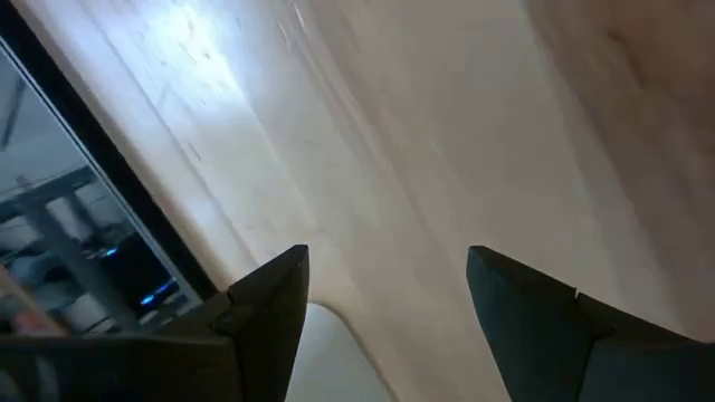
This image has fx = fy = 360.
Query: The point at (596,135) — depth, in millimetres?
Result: The camera is 113 mm from the point at (596,135).
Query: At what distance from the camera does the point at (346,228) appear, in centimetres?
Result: Estimated at 20.1 cm.
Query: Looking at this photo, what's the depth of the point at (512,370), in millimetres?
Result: Roughly 83 mm.
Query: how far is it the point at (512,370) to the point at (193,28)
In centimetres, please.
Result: Straight line: 20.4 cm.
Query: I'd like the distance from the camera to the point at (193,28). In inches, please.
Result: It's roughly 7.3 in from the lens.
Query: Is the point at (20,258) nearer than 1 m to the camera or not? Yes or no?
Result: No
